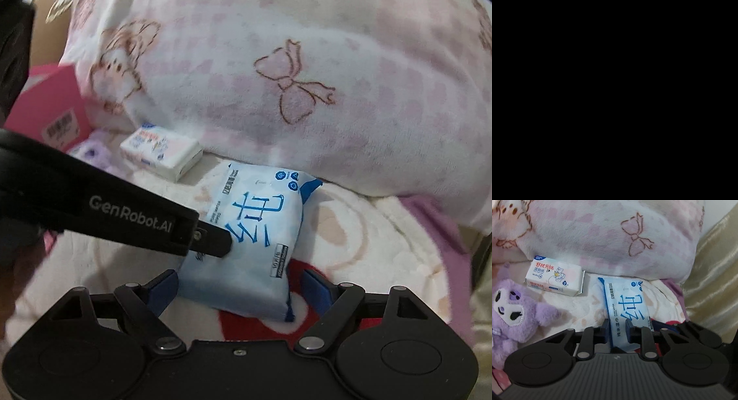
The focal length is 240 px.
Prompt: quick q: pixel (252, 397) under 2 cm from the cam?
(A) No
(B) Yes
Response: A

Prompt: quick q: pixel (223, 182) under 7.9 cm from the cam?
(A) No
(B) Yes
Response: A

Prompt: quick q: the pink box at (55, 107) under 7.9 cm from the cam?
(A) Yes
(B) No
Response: B

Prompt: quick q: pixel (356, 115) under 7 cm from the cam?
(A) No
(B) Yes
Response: A

